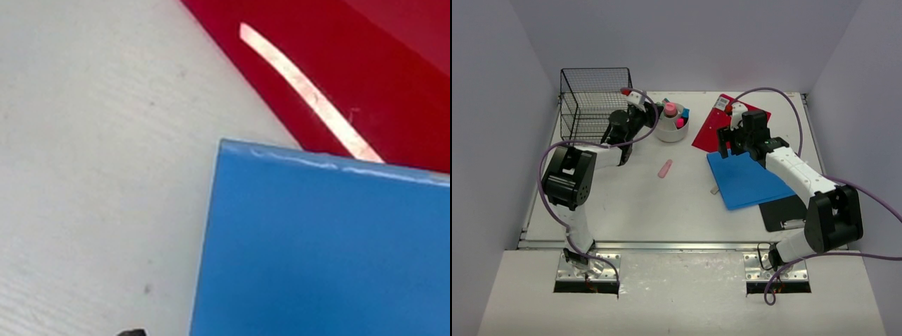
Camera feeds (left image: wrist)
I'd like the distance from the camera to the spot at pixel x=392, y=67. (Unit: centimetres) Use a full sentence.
The spot at pixel x=392, y=67 is at a depth of 28.4 cm.
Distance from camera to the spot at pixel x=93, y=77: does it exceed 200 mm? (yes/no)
yes
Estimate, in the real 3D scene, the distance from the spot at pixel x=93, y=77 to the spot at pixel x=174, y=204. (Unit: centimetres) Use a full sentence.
The estimated distance from the spot at pixel x=174, y=204 to the spot at pixel x=93, y=77 is 6.5 cm.
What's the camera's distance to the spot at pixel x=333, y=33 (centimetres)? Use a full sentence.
The camera sees the spot at pixel x=333, y=33 at a depth of 29.0 cm.
